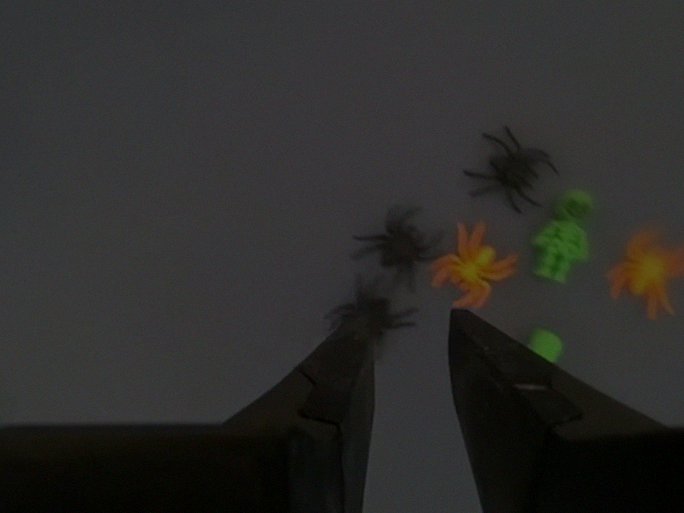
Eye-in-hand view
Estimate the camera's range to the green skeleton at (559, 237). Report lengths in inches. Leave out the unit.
6.7
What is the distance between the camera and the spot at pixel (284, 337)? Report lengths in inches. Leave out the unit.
7.2
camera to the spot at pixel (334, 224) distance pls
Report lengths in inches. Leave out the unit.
7.1
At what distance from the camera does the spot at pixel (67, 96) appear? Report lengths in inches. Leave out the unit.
7.4
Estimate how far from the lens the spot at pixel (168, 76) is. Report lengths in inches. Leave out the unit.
7.3
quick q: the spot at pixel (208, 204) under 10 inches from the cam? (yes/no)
Yes
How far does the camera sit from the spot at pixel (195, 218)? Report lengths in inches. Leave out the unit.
7.3
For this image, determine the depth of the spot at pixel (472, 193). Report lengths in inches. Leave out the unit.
6.9
